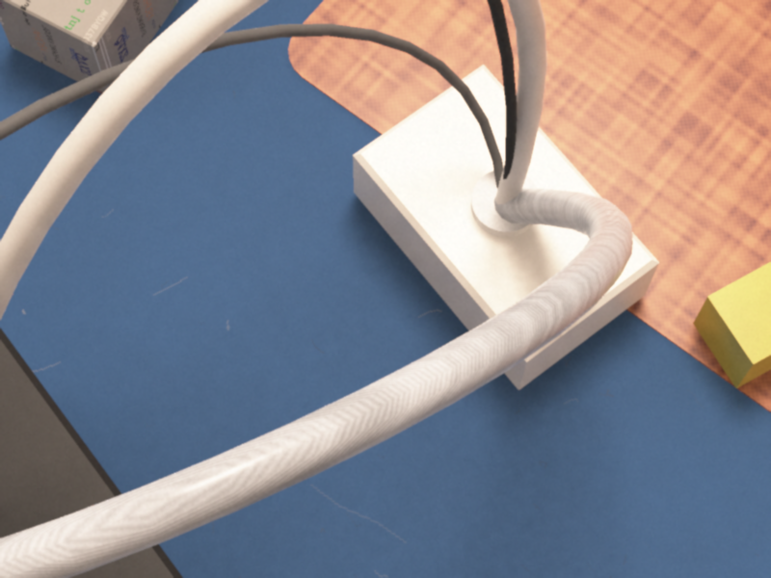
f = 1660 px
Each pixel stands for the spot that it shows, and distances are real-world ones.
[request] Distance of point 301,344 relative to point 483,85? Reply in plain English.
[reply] My estimate is 109 mm.
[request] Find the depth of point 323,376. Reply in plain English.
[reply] Maybe 569 mm.
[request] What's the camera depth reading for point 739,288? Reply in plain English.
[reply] It's roughly 551 mm from the lens.
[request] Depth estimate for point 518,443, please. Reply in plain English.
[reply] It's 561 mm away.
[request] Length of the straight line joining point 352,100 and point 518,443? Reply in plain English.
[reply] It comes to 141 mm.
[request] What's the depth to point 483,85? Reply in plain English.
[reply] 568 mm, roughly.
